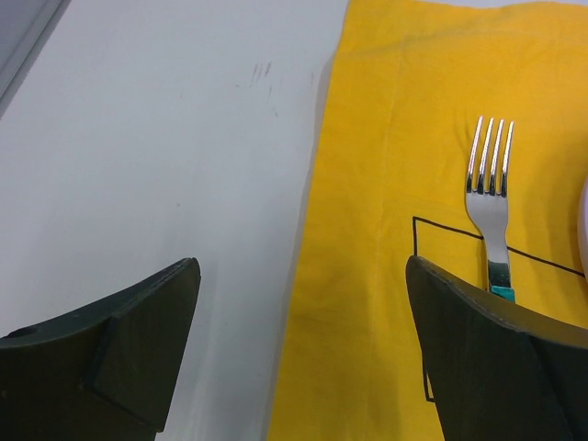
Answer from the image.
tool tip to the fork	12.5 cm.
